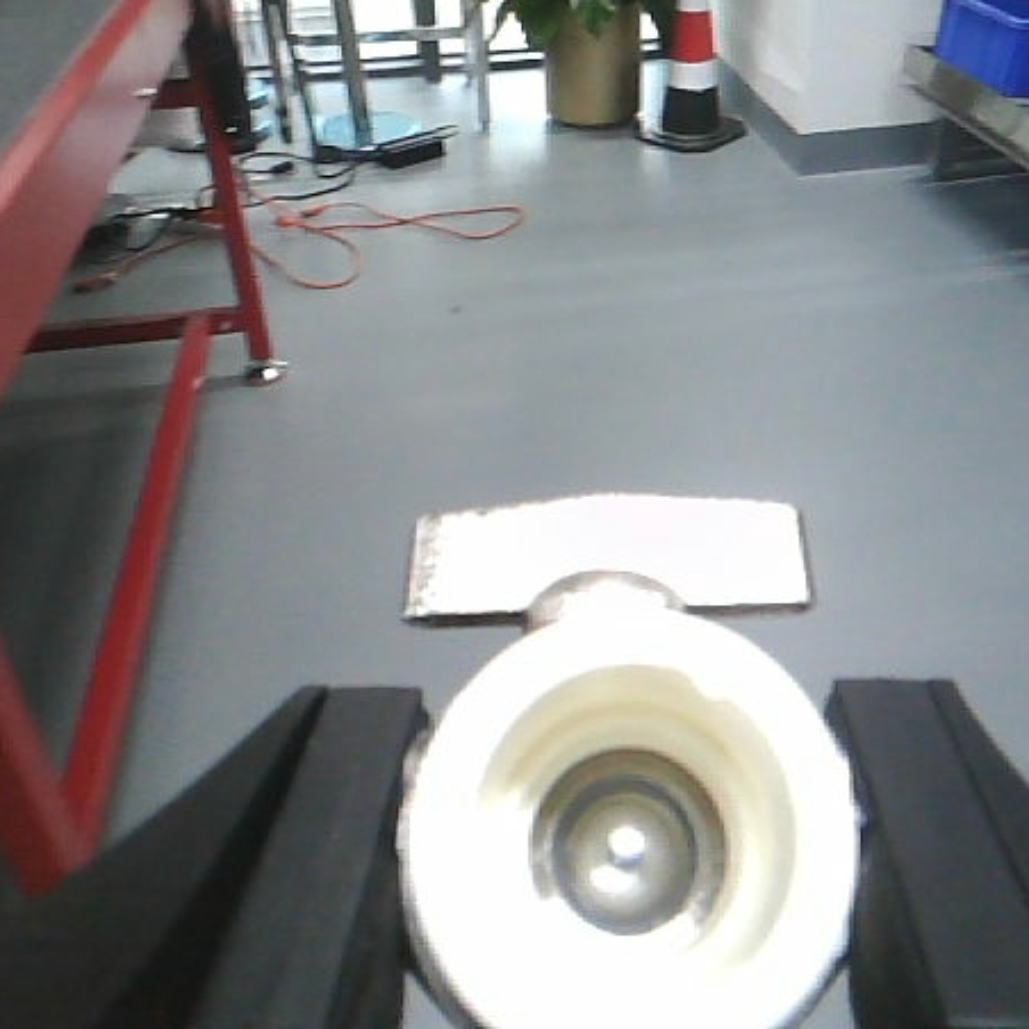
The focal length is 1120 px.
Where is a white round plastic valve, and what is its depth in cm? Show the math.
Position in the image: (629, 825)
Opposite edges: (401, 817), (857, 817)
Span in the image = 857 − 401 = 456 px
Actual span ≈ 3.8 cm
Depth = focal length × actual span / span in the image = 1120 × 3.8 / 456 = 9.3 cm
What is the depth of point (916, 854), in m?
0.087
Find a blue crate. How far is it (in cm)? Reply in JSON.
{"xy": [1021, 51], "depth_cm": 232.1}
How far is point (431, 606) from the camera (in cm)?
10.5
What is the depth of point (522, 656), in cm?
10.5
